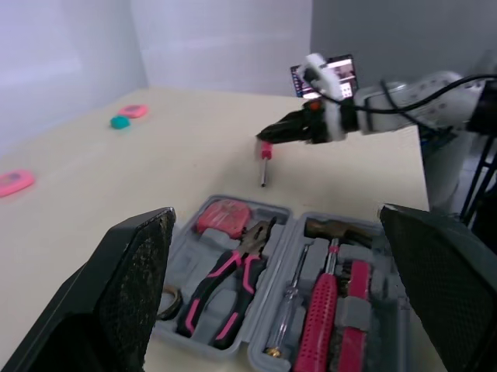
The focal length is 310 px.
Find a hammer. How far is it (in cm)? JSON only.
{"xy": [330, 229], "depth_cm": 34.2}
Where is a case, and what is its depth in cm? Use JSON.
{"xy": [194, 252], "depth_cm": 34.2}
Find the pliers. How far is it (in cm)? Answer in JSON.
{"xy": [245, 256], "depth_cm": 32.6}
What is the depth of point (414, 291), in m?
0.08
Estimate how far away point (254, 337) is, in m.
0.25
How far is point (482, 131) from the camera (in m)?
0.33
